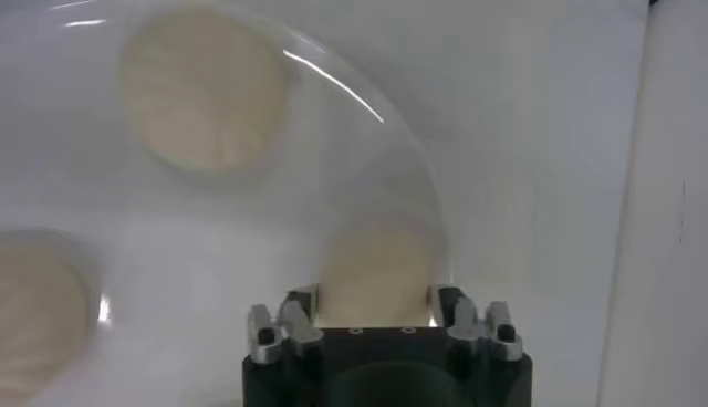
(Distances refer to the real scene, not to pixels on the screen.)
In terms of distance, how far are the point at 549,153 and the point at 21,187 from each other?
1.171 ft

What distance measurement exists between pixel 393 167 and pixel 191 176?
134 mm

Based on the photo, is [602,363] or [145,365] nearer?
[145,365]

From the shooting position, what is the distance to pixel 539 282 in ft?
0.951

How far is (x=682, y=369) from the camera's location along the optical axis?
26.9 centimetres

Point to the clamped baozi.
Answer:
(376, 271)

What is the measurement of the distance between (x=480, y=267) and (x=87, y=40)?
0.296 meters

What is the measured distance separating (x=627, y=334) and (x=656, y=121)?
183 mm

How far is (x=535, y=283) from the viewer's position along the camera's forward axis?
289mm

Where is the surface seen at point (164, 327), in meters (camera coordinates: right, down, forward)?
(-0.125, 0.077, 0.235)

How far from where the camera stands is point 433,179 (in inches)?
10.07

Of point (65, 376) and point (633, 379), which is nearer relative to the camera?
point (65, 376)

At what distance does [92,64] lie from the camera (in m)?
0.219

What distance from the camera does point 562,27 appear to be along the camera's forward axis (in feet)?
0.938

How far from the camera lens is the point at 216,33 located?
7.37 inches

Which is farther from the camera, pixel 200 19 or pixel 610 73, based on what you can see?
pixel 610 73

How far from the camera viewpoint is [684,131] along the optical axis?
29.0cm

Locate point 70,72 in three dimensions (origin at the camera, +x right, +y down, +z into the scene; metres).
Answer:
(-0.170, -0.080, 0.215)
